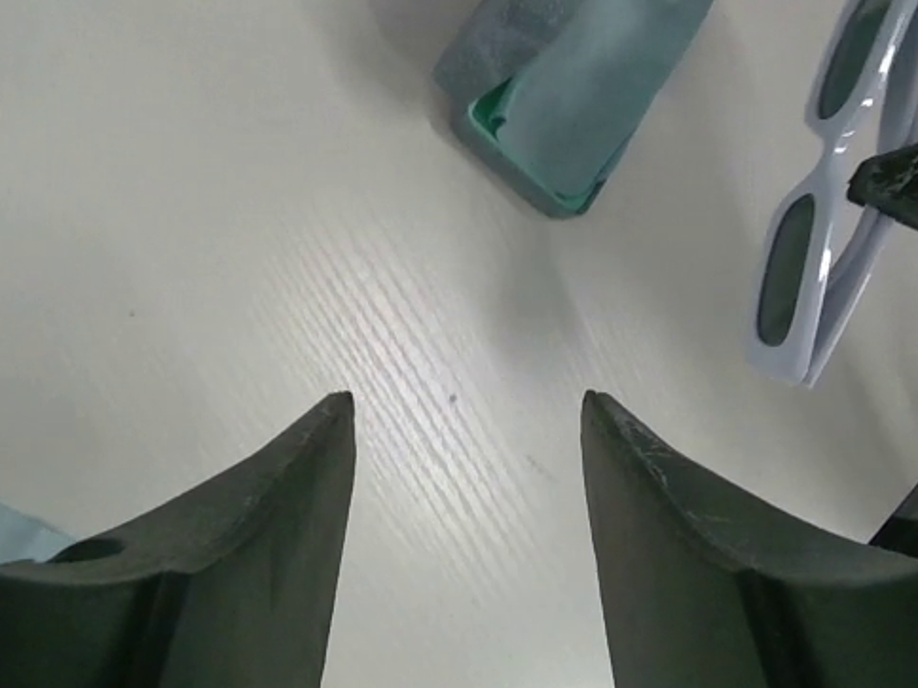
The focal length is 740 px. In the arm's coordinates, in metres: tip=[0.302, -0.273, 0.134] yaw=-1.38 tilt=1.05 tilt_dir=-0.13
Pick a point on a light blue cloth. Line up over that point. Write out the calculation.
Light blue cloth: at (569, 112)
Going straight down, the gripper lands at: (299, 392)
Error right in the picture ≈ 0.113 m
Error up in the picture ≈ 0.117 m
Picture right, in the arm's axes = (cos(yaw), sin(yaw)) = (cos(-1.38), sin(-1.38)) = (0.190, -0.982)
Picture up, in the arm's axes = (-sin(yaw), cos(yaw)) = (0.982, 0.190)
Move = error right · picture right + error up · picture up = 0.113 · (0.190, -0.982) + 0.117 · (0.982, 0.190) = (0.136, -0.089) m
Target = tip + move = (0.302, -0.273) + (0.136, -0.089) = (0.438, -0.362) m
Distance to move = √(0.136² + (-0.089)²) = 0.163 m
Lined up already (within 0.02 m)? 0.163 ≥ 0.02, so no
